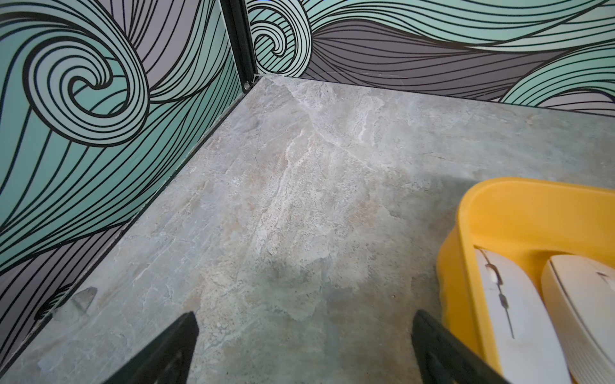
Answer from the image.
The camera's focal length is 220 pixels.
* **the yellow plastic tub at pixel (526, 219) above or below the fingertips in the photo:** above
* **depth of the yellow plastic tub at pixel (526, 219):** 16.2 cm
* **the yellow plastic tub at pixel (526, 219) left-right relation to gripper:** right
